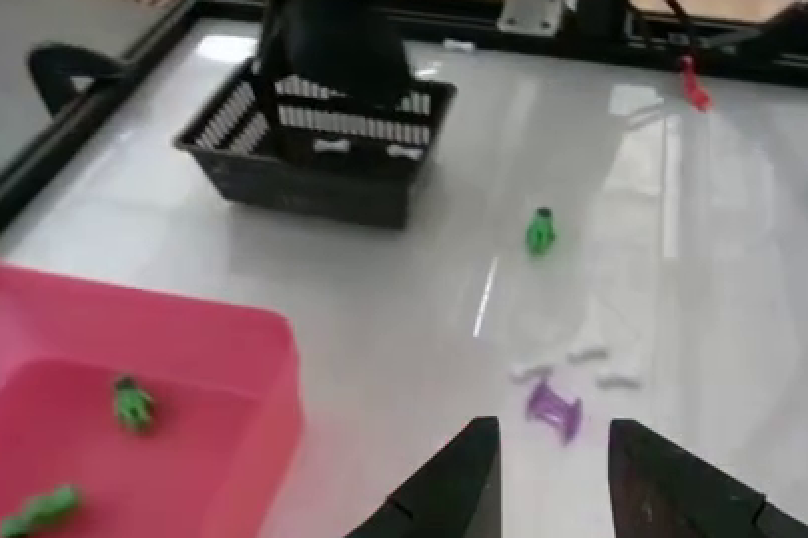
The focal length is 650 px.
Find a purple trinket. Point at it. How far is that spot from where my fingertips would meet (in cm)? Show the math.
Where the fingertips would meet: pixel (558, 447), depth ~ 11.0 cm
Purple trinket: pixel (553, 407), depth ~ 34.8 cm
Ahead = object depth - fingertip depth = 34.8 - 11.0 = 23.8 cm
Right of the fingertips ~ 1.9 cm
Down from the fingertips ~ 2.0 cm
Straight-line distance = sqrt(ahead**2 + right**2 + down**2) = sqrt(23.8**2 + 1.9**2 + 2.0**2) = 24.0 cm
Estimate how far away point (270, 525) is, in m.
0.305
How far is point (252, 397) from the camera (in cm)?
34.5
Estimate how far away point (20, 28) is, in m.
2.179
